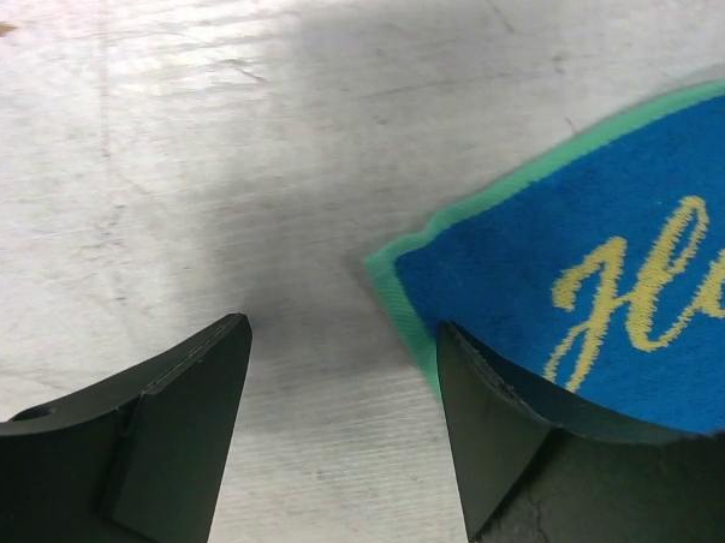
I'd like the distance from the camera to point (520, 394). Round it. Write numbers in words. Nine centimetres
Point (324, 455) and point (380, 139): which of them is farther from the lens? Point (324, 455)
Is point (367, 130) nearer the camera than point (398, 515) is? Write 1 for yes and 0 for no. 1
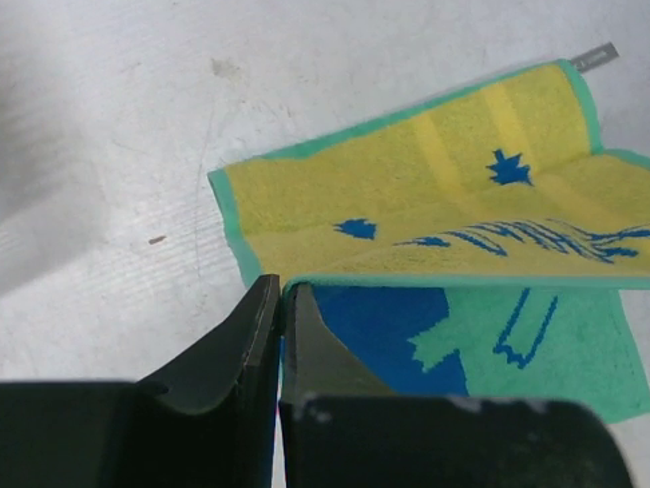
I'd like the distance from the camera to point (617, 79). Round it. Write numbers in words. Thirty-eight centimetres
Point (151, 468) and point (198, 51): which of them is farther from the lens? Point (198, 51)
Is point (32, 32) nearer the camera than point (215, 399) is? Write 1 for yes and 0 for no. 0
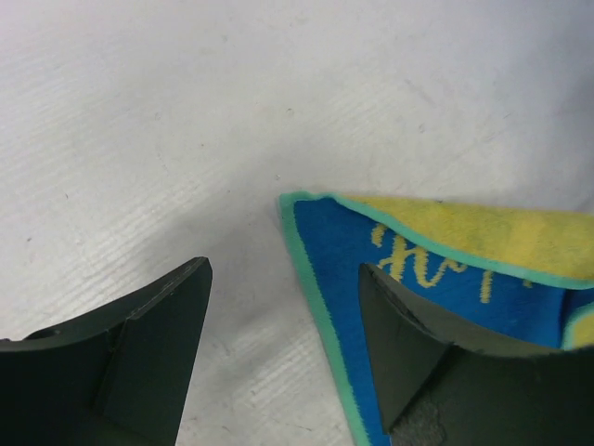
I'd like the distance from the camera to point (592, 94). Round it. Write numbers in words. Twenty-eight centimetres
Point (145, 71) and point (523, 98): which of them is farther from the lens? Point (523, 98)
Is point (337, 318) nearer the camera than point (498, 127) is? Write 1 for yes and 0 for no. 1
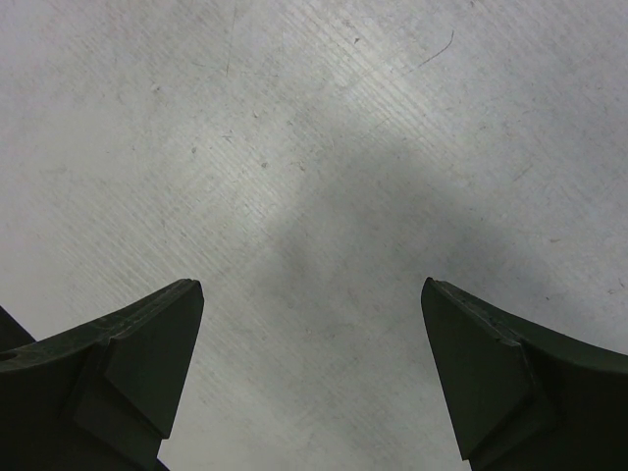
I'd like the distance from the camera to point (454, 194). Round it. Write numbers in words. Nineteen centimetres
